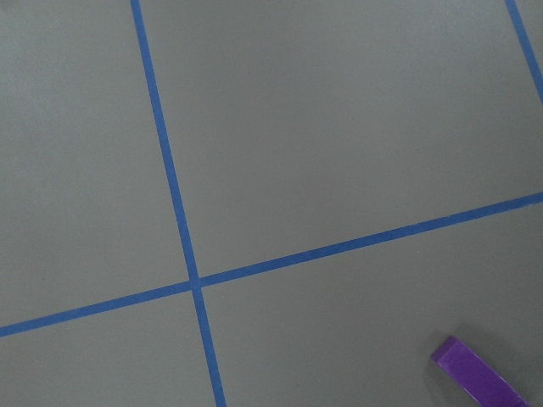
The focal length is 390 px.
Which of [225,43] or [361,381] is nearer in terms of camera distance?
[361,381]

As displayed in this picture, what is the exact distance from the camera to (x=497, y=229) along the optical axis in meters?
0.394

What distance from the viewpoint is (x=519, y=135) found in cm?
40.3

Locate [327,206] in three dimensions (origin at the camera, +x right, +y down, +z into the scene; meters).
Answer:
(0.057, 0.001, 0.408)

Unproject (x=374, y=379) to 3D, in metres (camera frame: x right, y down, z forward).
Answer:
(0.100, 0.170, 0.386)

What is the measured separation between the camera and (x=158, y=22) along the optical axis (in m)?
0.444

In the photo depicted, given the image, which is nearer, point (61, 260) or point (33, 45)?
point (61, 260)

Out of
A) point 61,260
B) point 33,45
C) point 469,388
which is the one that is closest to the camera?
point 469,388

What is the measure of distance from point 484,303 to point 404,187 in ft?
0.448

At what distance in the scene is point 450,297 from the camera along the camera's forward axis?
1.280ft

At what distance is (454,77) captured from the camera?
415mm

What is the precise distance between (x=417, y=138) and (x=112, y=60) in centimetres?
34.4

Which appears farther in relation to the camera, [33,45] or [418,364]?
[33,45]

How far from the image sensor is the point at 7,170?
1.427ft

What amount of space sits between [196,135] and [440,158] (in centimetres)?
25.7

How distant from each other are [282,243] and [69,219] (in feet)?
0.756

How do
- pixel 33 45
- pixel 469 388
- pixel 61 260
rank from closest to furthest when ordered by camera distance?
pixel 469 388, pixel 61 260, pixel 33 45

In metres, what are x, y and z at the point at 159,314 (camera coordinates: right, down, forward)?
(-0.116, 0.112, 0.406)

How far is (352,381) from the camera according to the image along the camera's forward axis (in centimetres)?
38.7

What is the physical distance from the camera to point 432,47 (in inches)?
16.54

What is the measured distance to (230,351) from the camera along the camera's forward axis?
0.398 m

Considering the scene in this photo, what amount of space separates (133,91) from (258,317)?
27.9cm

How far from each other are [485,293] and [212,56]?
0.376 meters
